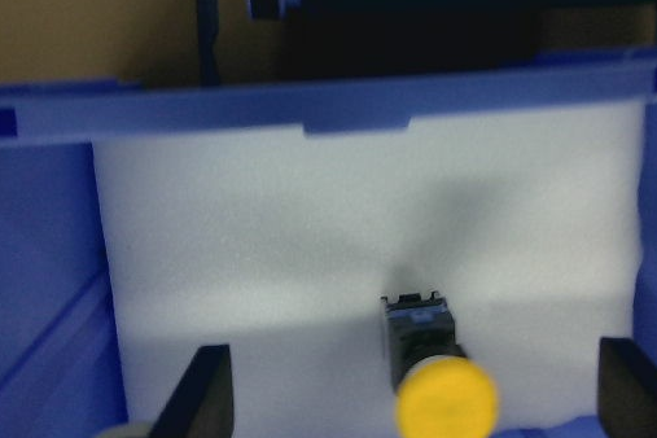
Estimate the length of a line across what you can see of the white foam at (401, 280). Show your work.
True size: about 25.3 cm
Opposite edges: (115, 301), (637, 263)
Apparent size = sqrt((637 - 115)^2 + (301 - 263)^2) = 523 px
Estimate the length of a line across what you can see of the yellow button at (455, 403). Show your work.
True size: about 3.9 cm
Opposite edges: (397, 403), (498, 403)
Apparent size = 498 - 397 = 101 px
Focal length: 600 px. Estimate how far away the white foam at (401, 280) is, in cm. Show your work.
Depth = focal length * true size / apparent size = 600 * 25.3 / 523 = 29.0 cm
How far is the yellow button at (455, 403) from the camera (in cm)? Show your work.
Depth = focal length * true size / apparent size = 600 * 3.9 / 101 = 23.2 cm
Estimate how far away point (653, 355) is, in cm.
29.1
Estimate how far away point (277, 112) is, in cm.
16.6
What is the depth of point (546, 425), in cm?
30.4
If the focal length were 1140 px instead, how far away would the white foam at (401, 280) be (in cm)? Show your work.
Depth = focal length * true size / apparent size = 1140 * 25.3 / 523 = 55.1 cm
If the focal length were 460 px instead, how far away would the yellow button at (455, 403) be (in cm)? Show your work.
Depth = focal length * true size / apparent size = 460 * 3.9 / 101 = 17.8 cm
